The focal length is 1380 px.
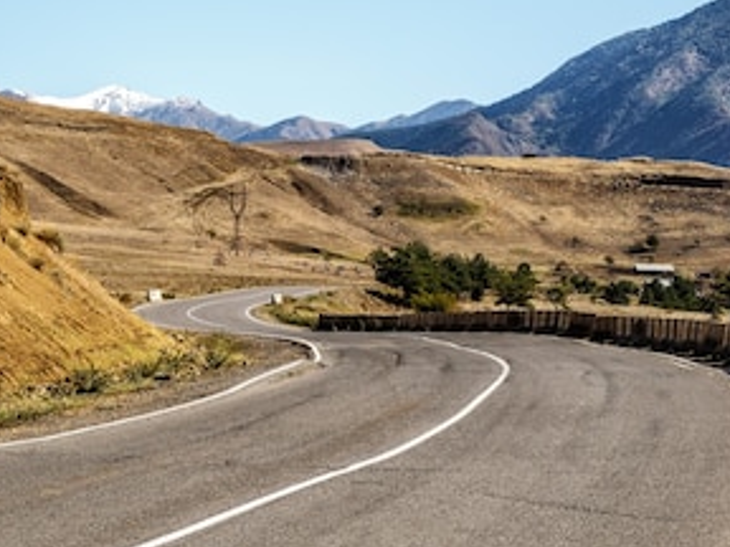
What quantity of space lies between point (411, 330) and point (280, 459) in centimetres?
4101

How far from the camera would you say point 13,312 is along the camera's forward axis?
25.8 meters

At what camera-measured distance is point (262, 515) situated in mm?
10952

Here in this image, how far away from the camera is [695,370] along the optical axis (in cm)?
2963

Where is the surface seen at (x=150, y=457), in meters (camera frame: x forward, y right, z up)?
(14.27, -2.23, -1.91)

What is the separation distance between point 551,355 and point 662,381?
25.9 feet

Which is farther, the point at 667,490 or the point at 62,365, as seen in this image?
the point at 62,365

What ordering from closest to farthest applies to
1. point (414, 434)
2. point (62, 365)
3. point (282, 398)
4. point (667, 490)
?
point (667, 490), point (414, 434), point (282, 398), point (62, 365)

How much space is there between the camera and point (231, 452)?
14771 mm

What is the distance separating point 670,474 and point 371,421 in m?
5.26

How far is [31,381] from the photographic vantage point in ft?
76.9

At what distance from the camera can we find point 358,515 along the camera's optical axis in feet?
36.4

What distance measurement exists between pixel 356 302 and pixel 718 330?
45060mm

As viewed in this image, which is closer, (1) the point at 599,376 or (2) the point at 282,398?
(2) the point at 282,398

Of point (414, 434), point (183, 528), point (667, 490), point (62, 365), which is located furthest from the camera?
point (62, 365)

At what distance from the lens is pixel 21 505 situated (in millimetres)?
11284

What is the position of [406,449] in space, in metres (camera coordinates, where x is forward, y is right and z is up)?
(15.33, 0.46, -1.95)

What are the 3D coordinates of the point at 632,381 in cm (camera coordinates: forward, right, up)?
(2592, 492, -199)

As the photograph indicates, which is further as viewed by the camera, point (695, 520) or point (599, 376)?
point (599, 376)

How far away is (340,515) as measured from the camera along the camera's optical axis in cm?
1107

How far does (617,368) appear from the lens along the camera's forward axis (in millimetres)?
29456

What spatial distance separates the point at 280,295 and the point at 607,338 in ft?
115

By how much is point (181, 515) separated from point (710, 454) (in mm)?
7035
